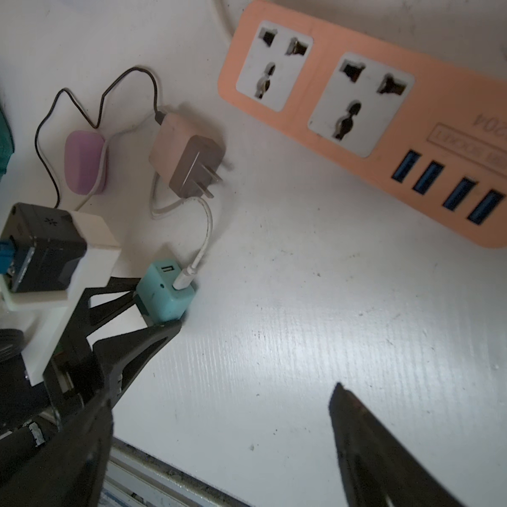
Hauling the pink plug over to the orange strip, which side of the pink plug is the leading side, right or left?
=> Right.
Would the pink plug need a longer hook than the orange strip to pull it in to the camera?
=> Yes.
If the orange strip must end up exactly halfway across the photo, which way does it travel, right or left?
=> Left.
